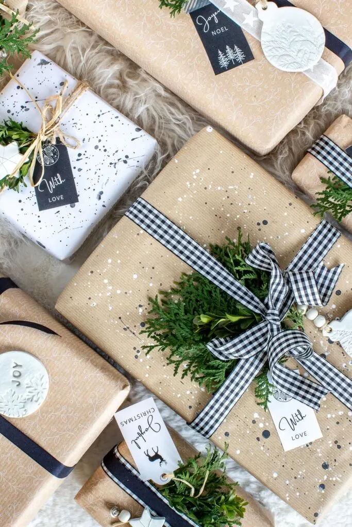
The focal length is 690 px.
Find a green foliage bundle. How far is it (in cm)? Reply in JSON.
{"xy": [210, 319], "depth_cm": 63.2}
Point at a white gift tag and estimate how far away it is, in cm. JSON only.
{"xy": [149, 440], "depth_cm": 66.9}
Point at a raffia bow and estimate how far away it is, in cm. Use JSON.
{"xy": [49, 127], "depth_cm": 67.8}
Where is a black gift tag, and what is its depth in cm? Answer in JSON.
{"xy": [221, 39], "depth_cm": 66.5}
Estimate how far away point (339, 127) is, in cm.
68.5
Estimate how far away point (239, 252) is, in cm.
65.1
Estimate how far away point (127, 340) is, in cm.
66.7
